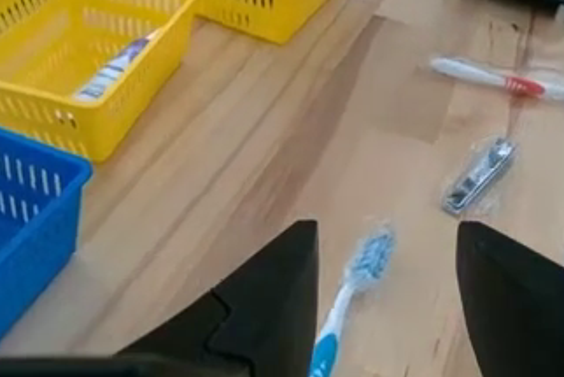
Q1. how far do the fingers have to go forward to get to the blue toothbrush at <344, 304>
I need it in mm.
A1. 147 mm

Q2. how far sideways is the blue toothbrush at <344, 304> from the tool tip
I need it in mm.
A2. 8 mm left

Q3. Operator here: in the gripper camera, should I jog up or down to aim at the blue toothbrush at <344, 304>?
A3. down

